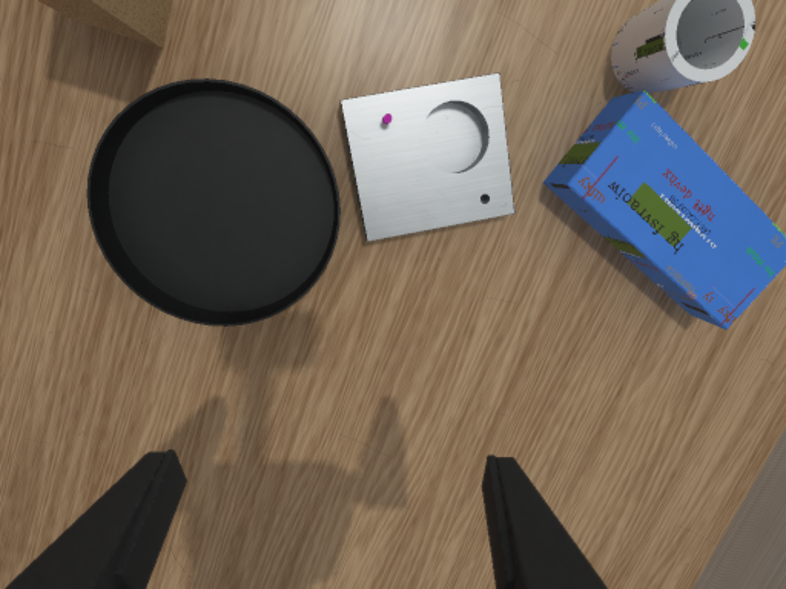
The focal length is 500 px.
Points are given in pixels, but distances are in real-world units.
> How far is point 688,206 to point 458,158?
115 millimeters
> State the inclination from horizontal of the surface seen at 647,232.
0°
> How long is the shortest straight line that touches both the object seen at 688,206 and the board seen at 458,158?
21 millimeters
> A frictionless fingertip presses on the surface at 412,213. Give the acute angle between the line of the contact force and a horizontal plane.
90°
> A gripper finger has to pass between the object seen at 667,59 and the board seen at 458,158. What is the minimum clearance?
62 millimeters
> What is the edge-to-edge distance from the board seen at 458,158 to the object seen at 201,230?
9 millimeters
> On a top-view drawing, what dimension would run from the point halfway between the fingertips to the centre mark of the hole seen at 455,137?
110 millimeters
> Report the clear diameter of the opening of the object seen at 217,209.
110 millimeters
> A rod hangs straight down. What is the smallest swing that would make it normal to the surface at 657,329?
0°
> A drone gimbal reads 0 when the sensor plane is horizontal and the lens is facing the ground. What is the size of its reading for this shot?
16°
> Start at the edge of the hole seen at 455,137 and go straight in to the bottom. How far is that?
11 millimeters
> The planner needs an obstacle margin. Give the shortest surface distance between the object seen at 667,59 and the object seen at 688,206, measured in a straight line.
7 millimeters
